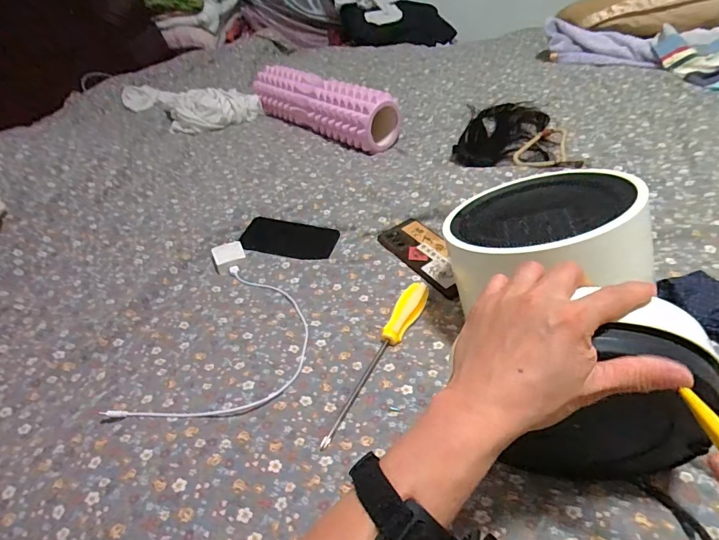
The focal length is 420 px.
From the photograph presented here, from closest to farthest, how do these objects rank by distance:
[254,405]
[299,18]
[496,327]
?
[496,327], [254,405], [299,18]

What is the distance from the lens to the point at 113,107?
3.766ft

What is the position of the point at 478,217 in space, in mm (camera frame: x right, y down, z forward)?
(136, -60, 480)

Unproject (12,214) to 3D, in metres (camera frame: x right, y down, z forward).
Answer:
(-0.587, -0.094, 0.712)

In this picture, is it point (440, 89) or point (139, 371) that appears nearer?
point (139, 371)

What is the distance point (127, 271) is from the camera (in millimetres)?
679

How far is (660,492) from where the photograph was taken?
35.9 cm

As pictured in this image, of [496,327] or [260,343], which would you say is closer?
[496,327]

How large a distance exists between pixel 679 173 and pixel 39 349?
3.172ft

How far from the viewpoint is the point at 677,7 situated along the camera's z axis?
44.55 inches

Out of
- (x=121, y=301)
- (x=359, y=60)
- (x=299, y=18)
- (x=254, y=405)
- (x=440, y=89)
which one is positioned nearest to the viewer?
(x=254, y=405)

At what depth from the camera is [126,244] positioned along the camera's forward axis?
0.721 metres

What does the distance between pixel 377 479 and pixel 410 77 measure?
3.998 ft

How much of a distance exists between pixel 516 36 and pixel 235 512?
62.31 inches

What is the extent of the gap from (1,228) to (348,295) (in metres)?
0.598

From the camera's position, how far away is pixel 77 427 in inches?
17.86

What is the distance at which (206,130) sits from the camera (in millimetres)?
1068

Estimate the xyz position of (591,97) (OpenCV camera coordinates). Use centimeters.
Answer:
(52.3, -38.8, 94.9)

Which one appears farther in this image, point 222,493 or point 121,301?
point 121,301

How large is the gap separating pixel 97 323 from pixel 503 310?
21.38 inches

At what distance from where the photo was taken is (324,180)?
0.821 m

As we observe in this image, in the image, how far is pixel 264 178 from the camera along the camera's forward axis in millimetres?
835

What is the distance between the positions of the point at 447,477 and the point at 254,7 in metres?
2.471
